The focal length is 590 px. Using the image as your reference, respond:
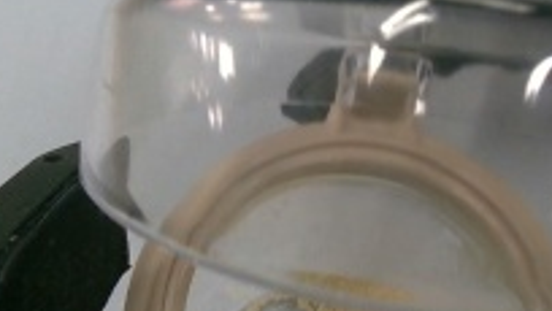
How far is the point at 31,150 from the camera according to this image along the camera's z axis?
0.224 m

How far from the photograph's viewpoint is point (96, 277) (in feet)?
0.292

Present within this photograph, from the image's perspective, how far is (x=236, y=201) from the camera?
10.0 cm

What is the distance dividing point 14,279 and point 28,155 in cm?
16.5

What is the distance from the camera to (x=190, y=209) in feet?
0.318

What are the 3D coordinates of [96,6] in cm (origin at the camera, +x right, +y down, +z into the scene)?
(-7.9, -6.6, 26.5)

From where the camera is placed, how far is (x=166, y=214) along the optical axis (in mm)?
96

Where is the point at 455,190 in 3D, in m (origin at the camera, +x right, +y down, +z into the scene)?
(0.031, 0.006, 0.098)

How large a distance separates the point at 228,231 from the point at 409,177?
3.2 centimetres

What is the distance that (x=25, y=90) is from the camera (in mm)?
239

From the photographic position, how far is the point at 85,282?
0.283 feet

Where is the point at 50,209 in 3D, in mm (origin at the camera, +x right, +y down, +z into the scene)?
(-29, 7, 78)

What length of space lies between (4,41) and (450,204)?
217 millimetres

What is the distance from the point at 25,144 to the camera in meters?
0.226

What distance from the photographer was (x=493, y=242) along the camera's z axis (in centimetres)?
9.5

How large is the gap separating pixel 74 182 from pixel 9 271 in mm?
18
